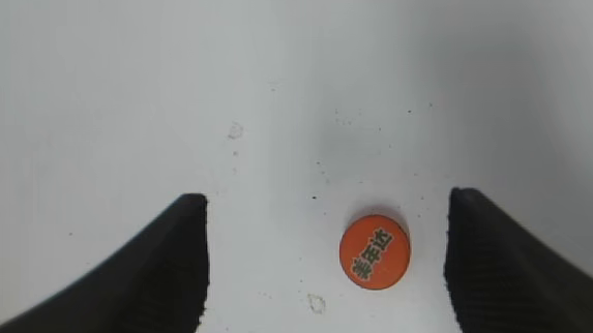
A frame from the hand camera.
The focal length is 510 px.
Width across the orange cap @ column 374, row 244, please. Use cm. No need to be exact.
3 centimeters.
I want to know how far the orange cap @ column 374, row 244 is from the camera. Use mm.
198 millimeters.
